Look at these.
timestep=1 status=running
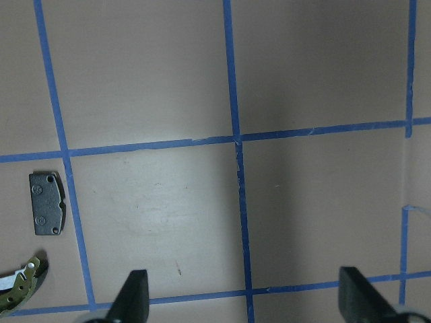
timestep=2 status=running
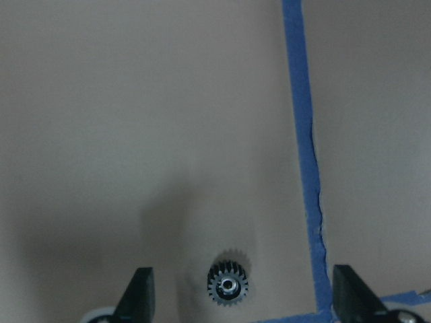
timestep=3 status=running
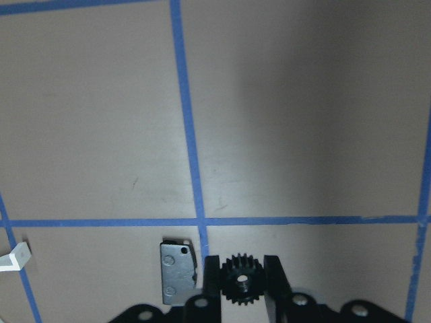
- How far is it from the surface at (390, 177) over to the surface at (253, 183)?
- 14.7 cm
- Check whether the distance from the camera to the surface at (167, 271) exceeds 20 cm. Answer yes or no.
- yes
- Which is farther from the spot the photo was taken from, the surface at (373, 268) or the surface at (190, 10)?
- the surface at (373, 268)
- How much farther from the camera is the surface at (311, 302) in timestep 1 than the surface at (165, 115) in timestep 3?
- 16.6 cm
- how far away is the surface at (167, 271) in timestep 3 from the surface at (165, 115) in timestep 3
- 19.4 cm
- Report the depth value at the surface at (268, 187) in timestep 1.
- 45.8 cm
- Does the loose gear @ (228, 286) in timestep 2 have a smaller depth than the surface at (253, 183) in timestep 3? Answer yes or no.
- yes
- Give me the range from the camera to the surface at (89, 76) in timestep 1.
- 41.7 cm
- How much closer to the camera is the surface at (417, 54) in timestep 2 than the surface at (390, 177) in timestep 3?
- 16.7 cm
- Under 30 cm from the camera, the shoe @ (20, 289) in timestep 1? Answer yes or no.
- no
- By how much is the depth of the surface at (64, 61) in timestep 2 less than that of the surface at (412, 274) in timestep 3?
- 21.8 cm
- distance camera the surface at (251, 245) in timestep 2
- 18.4 cm
